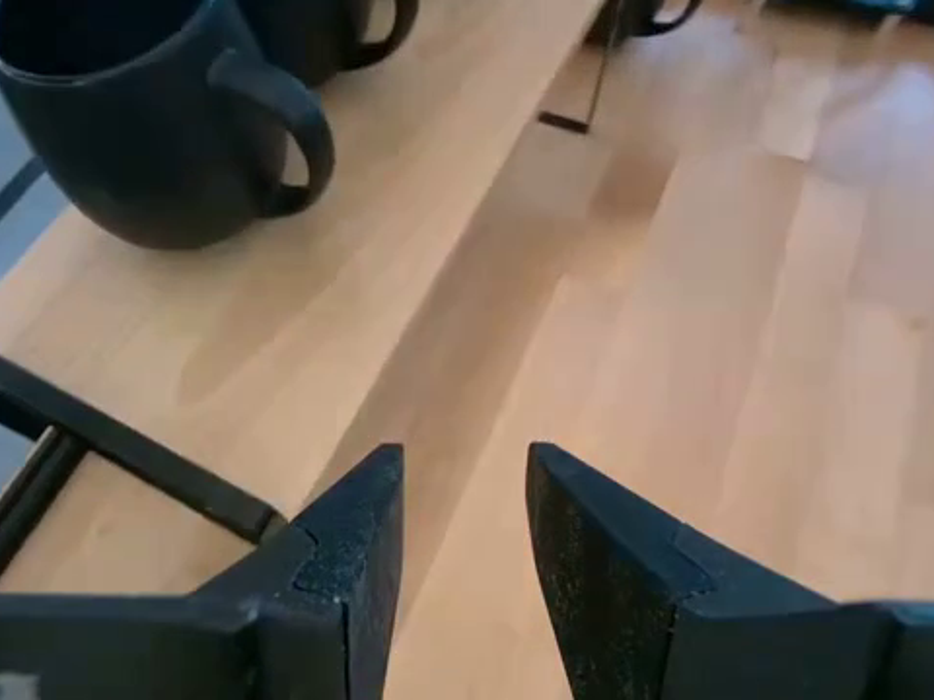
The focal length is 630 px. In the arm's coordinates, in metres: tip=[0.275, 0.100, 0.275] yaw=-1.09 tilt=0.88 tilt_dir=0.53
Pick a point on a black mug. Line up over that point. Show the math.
Black mug: at (156, 117)
Where the gripper would land: (456, 646)
Gap right in the picture ≈ -0.098 m
Gap up in the picture ≈ 0.140 m
Picture right, in the arm's axes = (cos(yaw), sin(yaw)) = (cos(-1.09), sin(-1.09)) = (0.462, -0.887)
Picture up, in the arm's axes = (-sin(yaw), cos(yaw)) = (0.887, 0.462)
Move = gap right × picture right + gap up × picture up = -0.098 × (0.462, -0.887) + 0.140 × (0.887, 0.462) = (0.079, 0.152) m
New position = tip + move = (0.275, 0.100) + (0.079, 0.152) = (0.354, 0.252) m
Length of the move = √(0.079² + 0.152²) = 0.171 m
Lined up before moving (within 0.02 m)? 0.171 ≥ 0.02, so no
